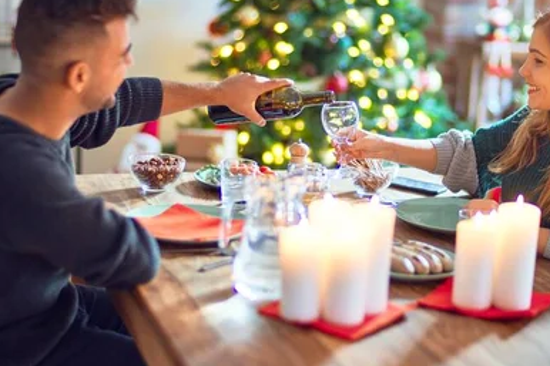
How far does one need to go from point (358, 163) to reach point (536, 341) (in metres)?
0.84

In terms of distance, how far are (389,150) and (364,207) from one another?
815 millimetres

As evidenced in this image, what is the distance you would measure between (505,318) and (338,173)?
89 cm

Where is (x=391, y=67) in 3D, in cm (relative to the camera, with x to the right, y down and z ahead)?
(48, -48, 446)

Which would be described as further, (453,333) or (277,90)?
(277,90)

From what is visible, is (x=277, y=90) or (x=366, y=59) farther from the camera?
(x=366, y=59)

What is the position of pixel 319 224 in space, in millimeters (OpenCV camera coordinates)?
(68, 63, 1653)

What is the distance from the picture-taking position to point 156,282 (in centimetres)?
180

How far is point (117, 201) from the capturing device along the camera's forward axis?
7.55 feet

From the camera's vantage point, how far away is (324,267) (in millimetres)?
1597

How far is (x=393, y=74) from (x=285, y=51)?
1.54 feet

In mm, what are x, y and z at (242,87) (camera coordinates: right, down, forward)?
(-72, -216, 2451)

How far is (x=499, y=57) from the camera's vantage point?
4.85m

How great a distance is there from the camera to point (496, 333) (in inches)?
63.8

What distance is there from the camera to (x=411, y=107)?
4.52 metres

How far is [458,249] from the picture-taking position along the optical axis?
66.5 inches

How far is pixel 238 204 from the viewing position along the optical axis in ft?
7.32

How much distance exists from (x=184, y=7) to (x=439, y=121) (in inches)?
53.0

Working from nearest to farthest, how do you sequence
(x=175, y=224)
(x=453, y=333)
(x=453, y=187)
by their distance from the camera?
(x=453, y=333) < (x=175, y=224) < (x=453, y=187)

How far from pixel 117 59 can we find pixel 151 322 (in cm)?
45

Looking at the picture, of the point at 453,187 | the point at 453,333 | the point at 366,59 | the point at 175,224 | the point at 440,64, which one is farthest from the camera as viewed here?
the point at 440,64

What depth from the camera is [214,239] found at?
197 cm

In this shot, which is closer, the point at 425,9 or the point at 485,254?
the point at 485,254
